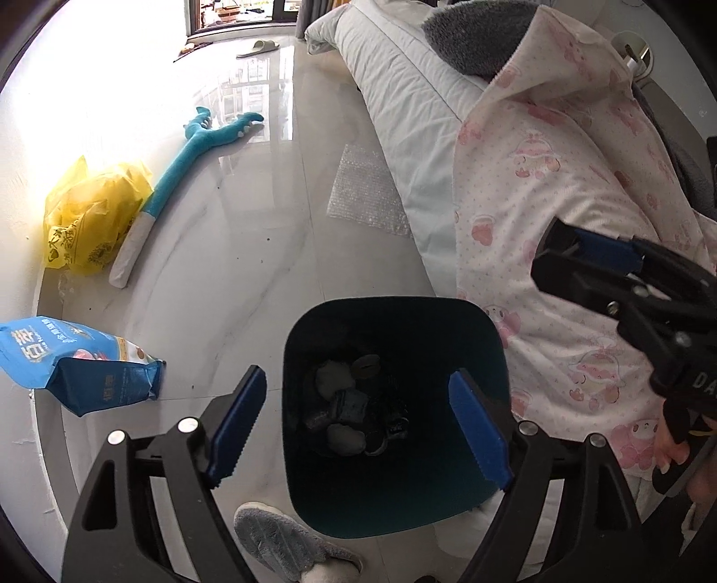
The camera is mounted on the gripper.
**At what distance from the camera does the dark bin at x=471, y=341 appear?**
295 mm

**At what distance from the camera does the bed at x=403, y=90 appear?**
364 mm

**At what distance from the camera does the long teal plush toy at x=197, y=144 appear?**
586 mm

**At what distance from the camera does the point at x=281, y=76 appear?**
850 mm

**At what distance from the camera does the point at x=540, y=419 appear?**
199 mm

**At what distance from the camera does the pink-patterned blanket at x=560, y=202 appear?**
186 mm

